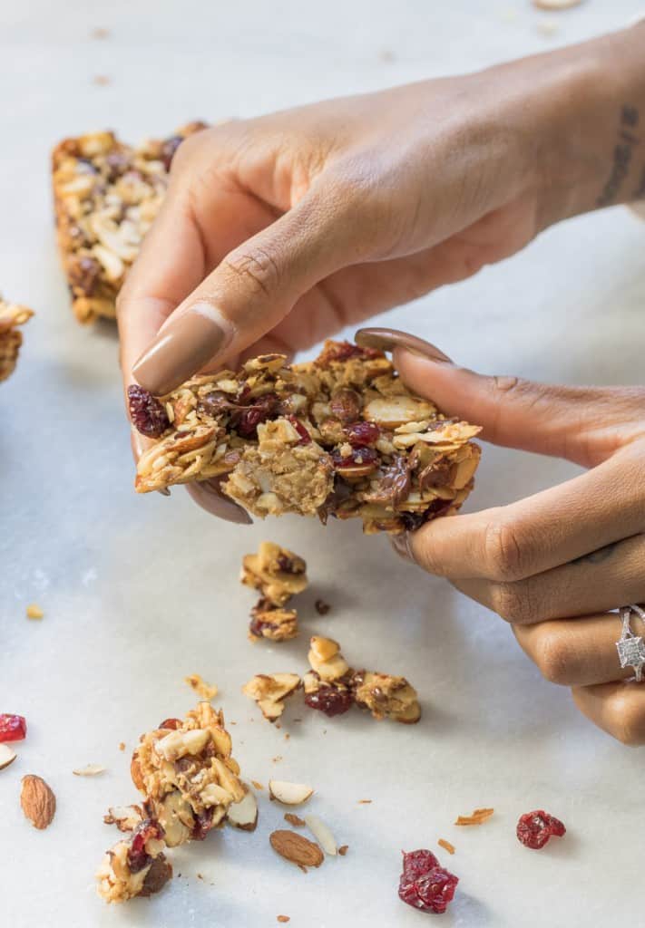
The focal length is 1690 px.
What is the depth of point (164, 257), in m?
0.423
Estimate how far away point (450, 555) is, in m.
0.379
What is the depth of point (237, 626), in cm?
41.3
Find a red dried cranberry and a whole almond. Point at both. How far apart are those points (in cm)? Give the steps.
Red dried cranberry: pixel (425, 883), depth ≈ 36.1 cm
Whole almond: pixel (37, 801), depth ≈ 37.7 cm
Difference in the image plane ≈ 8.7 cm
Depth difference = 37.7 − 36.1 = 1.6 cm
Straight-line distance = √(difference in the image plane² + depth difference²) = √(8.7² + 1.6²) = 8.8 cm
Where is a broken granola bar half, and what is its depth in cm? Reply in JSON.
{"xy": [310, 441], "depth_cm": 37.5}
